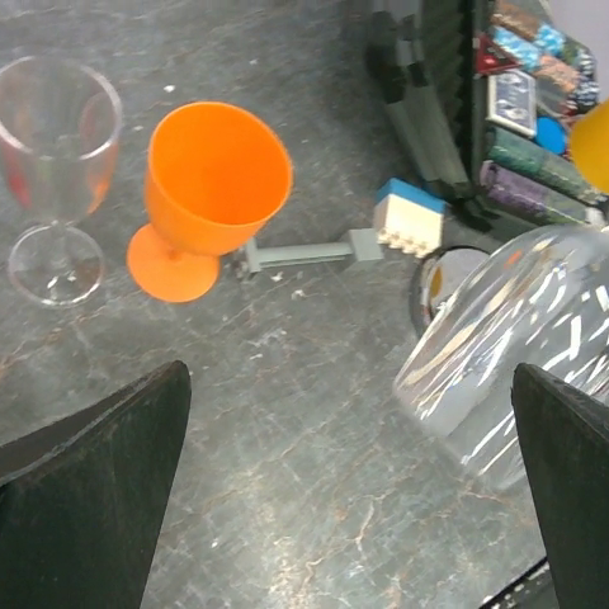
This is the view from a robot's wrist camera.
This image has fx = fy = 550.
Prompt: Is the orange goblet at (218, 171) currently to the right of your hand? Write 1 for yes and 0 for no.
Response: 0

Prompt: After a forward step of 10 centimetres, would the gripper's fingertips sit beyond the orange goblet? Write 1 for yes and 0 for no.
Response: 0

